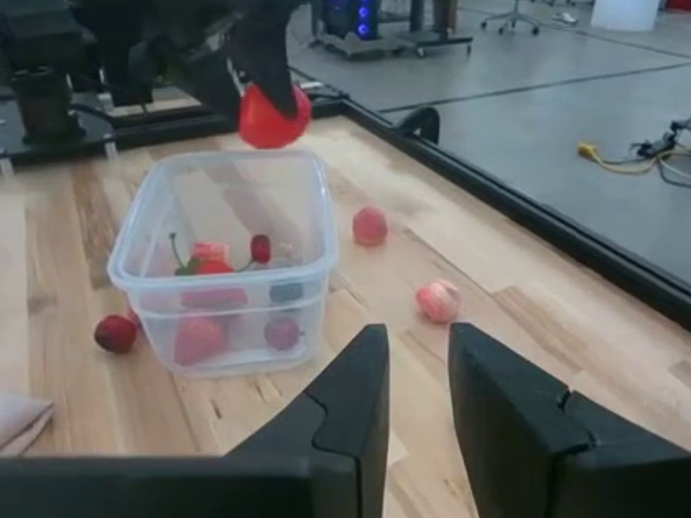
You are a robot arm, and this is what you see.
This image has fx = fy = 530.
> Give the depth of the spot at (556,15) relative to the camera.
Around 5515 mm
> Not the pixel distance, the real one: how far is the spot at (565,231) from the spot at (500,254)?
Around 61 mm
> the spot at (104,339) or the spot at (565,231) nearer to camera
The spot at (104,339)
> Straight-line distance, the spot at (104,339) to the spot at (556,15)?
Around 6277 mm
